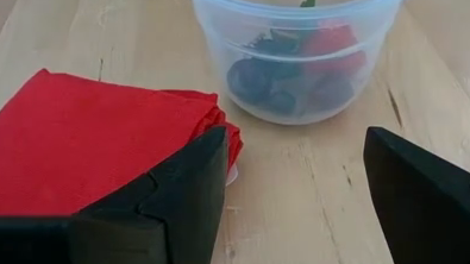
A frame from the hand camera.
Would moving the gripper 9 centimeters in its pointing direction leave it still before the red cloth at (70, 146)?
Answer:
nope
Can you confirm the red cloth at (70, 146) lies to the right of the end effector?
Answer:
nope
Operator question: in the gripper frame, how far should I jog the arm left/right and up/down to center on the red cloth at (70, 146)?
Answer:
left 9.0 centimeters, down 2.5 centimeters
